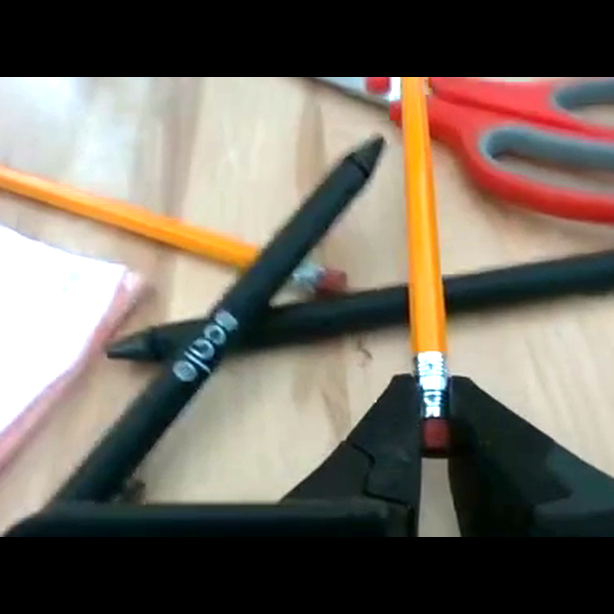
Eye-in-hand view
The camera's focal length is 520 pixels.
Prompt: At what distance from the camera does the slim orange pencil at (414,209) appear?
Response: 12.8cm

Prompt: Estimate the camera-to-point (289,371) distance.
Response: 13.2cm

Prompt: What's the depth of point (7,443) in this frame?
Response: 13.4cm

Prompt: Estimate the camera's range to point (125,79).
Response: 23.2cm

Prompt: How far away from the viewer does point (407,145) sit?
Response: 14.3cm

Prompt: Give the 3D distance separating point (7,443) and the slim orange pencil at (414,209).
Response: 11.4cm

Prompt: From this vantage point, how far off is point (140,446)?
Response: 11.7cm

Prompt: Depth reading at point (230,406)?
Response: 12.9cm

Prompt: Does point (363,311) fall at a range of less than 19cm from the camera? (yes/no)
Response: yes

